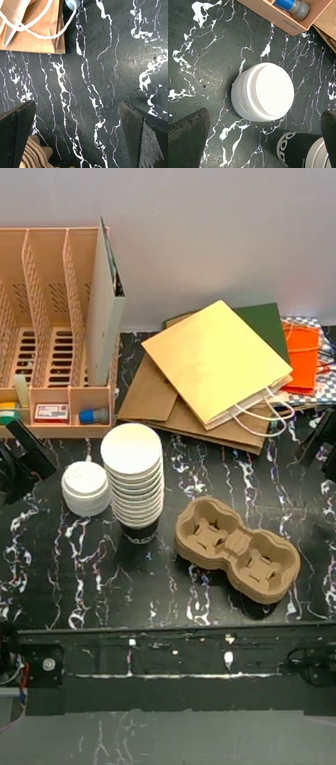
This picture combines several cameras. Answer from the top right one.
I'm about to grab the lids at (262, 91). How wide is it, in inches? Around 3.9 inches
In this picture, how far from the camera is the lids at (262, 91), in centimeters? Around 26.3 centimeters
